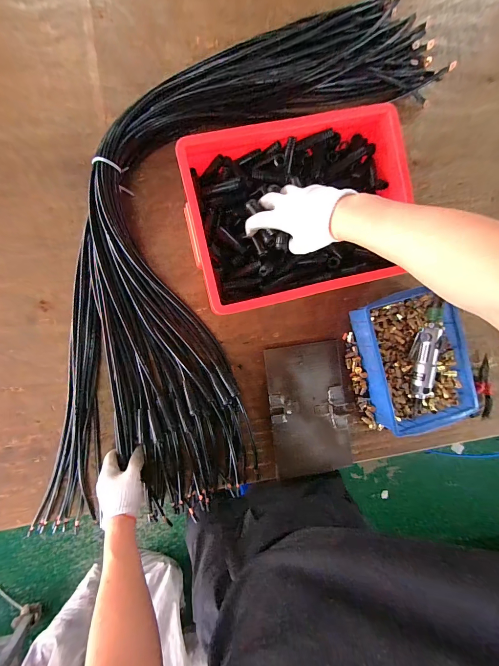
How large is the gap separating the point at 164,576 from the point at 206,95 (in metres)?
1.659

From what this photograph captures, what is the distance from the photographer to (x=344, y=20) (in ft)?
2.131

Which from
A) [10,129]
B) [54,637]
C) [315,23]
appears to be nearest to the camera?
[10,129]

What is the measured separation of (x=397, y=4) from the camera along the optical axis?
26.71 inches

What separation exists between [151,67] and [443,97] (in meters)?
0.669

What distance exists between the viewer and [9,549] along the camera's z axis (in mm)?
1322

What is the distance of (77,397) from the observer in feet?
1.857

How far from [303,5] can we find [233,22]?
0.171 m

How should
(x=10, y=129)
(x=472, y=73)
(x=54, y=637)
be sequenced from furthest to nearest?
(x=54, y=637) → (x=472, y=73) → (x=10, y=129)

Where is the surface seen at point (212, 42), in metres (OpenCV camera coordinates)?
(-0.081, -0.609, 0.622)

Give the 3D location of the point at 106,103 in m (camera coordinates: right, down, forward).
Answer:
(-0.297, -0.471, 0.587)

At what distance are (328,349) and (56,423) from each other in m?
0.616

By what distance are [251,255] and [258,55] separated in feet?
1.379

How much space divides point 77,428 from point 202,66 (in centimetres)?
75.9

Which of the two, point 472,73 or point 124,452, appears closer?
point 124,452

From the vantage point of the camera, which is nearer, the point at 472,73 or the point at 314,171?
the point at 314,171

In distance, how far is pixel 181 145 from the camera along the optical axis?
1.577 feet

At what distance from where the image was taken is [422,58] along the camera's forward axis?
692mm

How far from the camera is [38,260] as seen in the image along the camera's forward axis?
57.5 cm

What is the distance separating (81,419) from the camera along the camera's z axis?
1.868 ft

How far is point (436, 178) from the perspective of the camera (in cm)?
75.7

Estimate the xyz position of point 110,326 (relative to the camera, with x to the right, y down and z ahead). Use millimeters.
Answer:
(-289, -11, 576)
